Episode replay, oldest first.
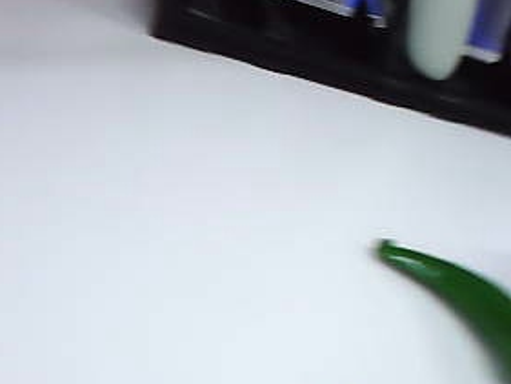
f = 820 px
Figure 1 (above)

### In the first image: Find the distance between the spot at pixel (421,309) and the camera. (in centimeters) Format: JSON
{"estimate_cm": 39.2}

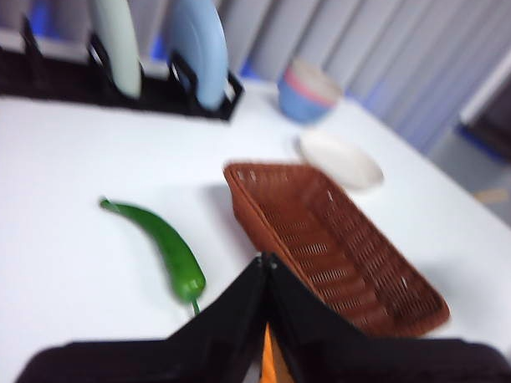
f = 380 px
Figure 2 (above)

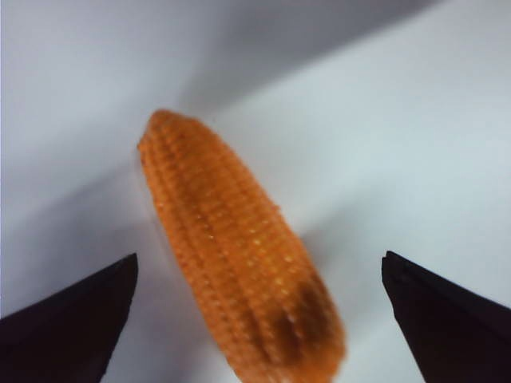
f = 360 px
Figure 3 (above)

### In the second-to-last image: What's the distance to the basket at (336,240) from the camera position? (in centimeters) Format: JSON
{"estimate_cm": 53.3}

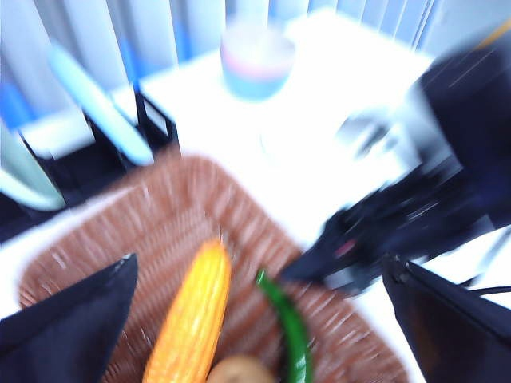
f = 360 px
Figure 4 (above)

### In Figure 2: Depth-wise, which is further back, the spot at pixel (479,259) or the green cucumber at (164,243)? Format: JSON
{"estimate": "spot at pixel (479,259)"}

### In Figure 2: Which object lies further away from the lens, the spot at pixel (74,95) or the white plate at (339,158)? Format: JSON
{"estimate": "white plate at (339,158)"}

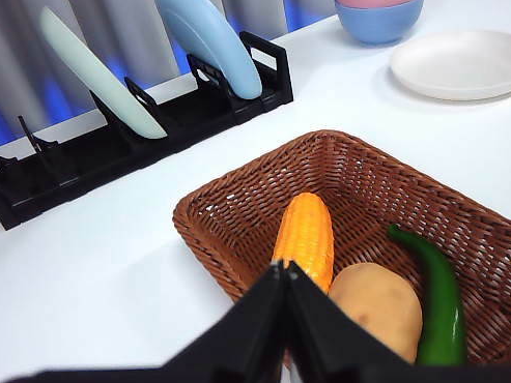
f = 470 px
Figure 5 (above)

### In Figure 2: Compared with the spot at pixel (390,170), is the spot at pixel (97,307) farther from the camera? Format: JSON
{"estimate": false}

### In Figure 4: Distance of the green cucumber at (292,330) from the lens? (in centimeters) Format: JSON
{"estimate_cm": 34.9}

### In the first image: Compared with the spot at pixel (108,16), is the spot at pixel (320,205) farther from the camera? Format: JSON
{"estimate": false}

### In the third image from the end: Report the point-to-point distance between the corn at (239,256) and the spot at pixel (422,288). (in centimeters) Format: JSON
{"estimate_cm": 6.9}

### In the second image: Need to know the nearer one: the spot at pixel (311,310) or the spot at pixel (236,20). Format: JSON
{"estimate": "spot at pixel (311,310)"}

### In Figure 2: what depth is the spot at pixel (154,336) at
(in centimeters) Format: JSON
{"estimate_cm": 34.9}

